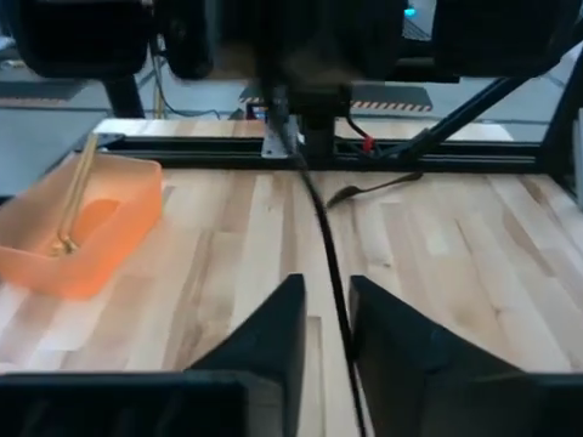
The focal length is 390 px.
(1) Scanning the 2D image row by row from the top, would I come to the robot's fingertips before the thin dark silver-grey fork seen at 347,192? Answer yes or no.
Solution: No
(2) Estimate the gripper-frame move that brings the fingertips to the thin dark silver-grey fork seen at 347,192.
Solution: Right: 67mm / down: 93mm / forward: 432mm
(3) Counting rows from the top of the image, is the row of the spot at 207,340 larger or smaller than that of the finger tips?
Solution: Larger
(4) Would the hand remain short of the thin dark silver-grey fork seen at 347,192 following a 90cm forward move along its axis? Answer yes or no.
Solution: No
